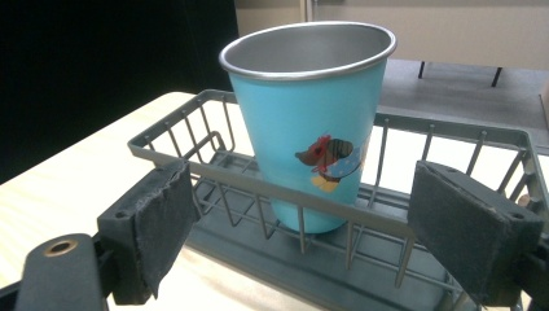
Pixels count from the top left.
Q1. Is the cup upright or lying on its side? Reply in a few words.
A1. It is standing upright.

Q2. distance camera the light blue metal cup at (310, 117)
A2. 12.5 centimetres

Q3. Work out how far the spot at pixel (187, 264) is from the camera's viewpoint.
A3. 23.2 centimetres

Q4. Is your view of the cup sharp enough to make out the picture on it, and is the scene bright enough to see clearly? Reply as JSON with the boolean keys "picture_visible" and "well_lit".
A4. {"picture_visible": true, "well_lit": true}

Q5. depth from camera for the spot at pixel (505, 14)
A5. 111.3 centimetres

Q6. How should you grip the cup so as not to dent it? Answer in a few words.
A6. Gently, with even pressure on both sides.

